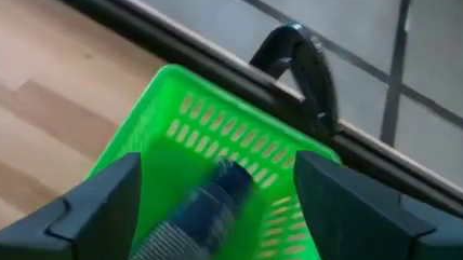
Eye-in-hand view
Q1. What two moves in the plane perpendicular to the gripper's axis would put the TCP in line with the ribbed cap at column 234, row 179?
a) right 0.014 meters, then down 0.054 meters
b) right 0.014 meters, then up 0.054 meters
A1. a)

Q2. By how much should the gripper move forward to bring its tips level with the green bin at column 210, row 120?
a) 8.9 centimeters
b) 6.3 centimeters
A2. a)

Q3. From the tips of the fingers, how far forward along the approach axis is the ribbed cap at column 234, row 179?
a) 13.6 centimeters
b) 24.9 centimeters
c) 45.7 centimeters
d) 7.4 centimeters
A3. d)

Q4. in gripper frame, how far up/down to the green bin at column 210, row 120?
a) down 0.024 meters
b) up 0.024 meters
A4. a)

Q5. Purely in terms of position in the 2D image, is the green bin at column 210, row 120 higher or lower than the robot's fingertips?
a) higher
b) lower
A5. a)

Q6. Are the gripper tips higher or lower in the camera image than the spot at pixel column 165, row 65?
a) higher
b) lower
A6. b)

